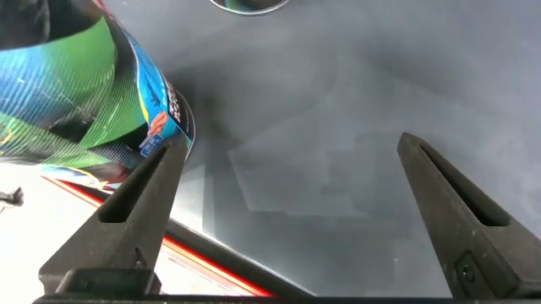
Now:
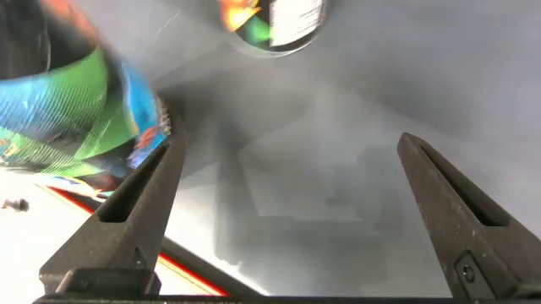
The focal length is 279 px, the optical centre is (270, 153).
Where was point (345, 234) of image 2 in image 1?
[339, 225]
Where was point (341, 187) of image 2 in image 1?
[336, 175]
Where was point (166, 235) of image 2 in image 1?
hidden
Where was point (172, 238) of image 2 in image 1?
hidden
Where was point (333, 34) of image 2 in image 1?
out of view
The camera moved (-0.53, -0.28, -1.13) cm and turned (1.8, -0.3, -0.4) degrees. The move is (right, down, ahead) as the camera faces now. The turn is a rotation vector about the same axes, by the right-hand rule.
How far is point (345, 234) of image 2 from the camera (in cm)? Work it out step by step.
Same point in image 1: (339, 225)
Lens distortion: small
With the camera's turn undone = (339, 225) rotated by (-1.8, 0.3, 0.4) degrees = (341, 235)
Disparity in x = 341 − 345 = -4 px, too small to triangulate
Depth by eye ≈ 15.9 cm
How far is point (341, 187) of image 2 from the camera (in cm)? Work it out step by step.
Same point in image 1: (336, 175)
Lens distortion: small
With the camera's turn undone = (336, 175) rotated by (-1.8, 0.3, 0.4) degrees = (338, 184)
Disparity in x = 338 − 341 = -3 px, too small to triangulate
Depth by eye ≈ 16.8 cm
